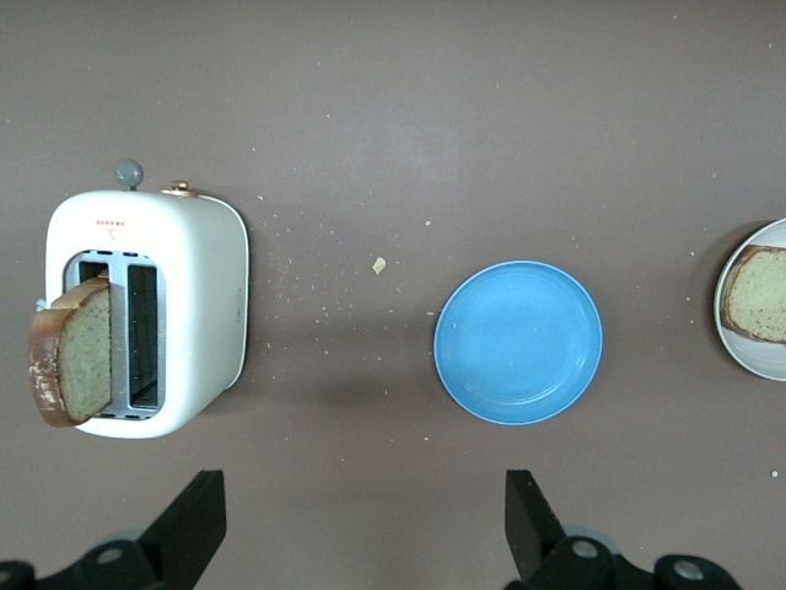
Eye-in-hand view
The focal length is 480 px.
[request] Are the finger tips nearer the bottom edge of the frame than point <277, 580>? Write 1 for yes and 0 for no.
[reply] 0
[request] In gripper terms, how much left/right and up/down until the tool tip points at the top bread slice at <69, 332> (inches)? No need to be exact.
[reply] left: 9, up: 1
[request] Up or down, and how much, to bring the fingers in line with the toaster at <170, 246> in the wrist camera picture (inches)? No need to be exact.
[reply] up: 3
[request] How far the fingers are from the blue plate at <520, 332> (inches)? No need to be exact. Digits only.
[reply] 17
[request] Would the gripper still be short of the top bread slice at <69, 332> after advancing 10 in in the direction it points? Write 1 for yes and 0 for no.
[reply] 0
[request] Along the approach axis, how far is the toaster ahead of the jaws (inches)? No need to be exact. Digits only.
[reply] 10
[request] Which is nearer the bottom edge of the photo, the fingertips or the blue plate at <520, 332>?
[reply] the fingertips
